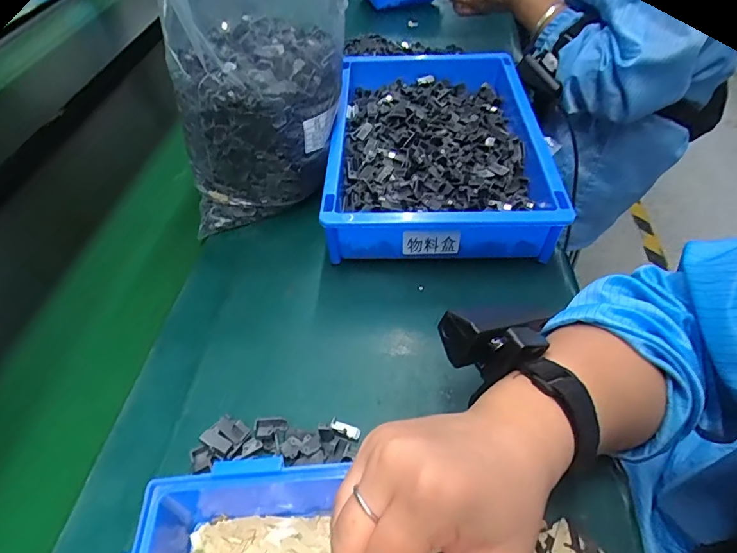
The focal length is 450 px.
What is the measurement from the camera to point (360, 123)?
0.51 m

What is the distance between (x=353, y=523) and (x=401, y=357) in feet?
0.59

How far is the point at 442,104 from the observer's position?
1.753 feet

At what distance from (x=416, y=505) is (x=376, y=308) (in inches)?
9.23

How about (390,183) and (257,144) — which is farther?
(390,183)

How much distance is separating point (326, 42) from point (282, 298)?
9.69 inches

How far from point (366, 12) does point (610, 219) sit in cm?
60.3

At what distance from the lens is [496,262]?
421 millimetres

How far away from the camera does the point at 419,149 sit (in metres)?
0.46

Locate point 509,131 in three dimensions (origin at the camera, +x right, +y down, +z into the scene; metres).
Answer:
(0.158, -0.163, 0.506)

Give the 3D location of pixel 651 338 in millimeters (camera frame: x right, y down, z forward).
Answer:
(176, 38, 280)

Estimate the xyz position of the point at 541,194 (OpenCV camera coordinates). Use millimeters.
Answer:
(163, -78, 427)

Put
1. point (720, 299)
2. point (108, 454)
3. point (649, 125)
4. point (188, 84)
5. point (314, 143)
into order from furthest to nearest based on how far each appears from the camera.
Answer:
point (649, 125) > point (314, 143) > point (188, 84) > point (108, 454) > point (720, 299)

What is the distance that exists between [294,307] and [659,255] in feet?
4.51

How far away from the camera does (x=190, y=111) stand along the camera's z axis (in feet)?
1.30

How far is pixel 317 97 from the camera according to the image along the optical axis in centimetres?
40.4

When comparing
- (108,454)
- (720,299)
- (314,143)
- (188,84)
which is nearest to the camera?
(720,299)

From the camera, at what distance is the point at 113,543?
0.28m

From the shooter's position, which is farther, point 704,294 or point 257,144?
point 257,144

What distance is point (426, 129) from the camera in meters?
0.49

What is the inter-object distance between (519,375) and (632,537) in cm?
12.7

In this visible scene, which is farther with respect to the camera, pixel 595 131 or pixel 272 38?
pixel 595 131

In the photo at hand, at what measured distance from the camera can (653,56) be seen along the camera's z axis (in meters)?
0.50
